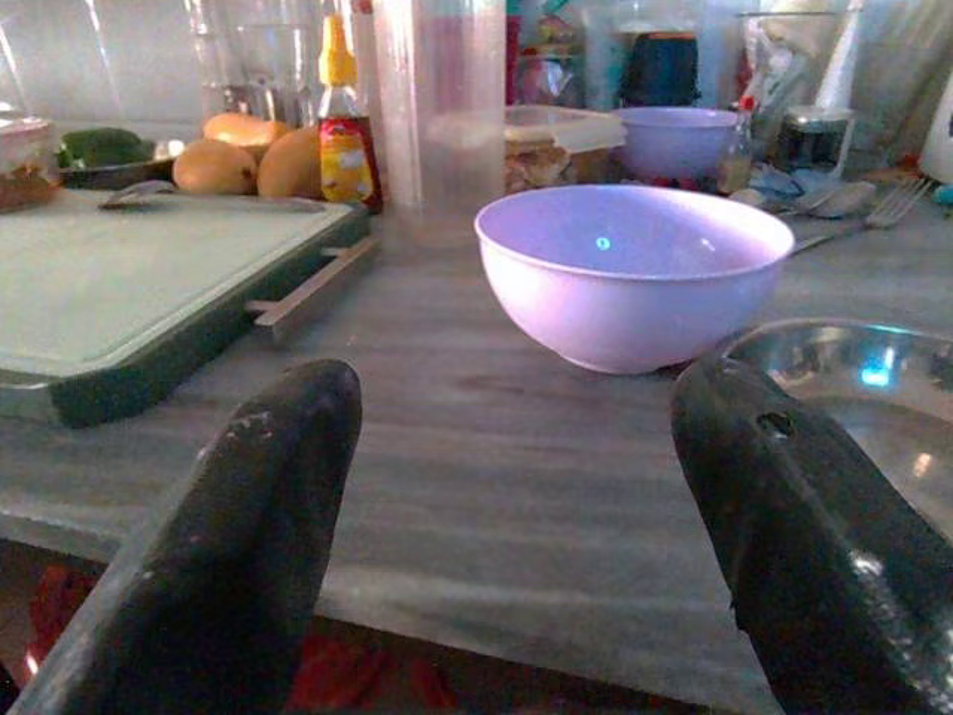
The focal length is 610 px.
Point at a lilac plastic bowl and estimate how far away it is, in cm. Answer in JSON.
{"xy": [627, 279], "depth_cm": 22.0}
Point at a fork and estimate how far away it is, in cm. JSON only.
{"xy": [898, 201], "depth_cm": 51.1}
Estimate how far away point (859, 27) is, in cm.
57.6
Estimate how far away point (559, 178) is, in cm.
50.9
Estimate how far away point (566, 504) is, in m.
0.204
